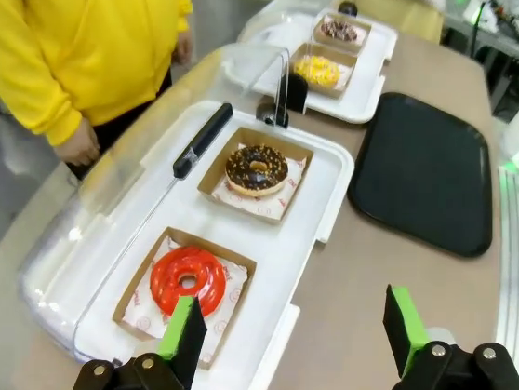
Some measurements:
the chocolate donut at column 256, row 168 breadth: 9.0 cm
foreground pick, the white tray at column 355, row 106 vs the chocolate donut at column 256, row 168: the chocolate donut
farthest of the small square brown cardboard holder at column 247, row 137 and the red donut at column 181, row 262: the small square brown cardboard holder
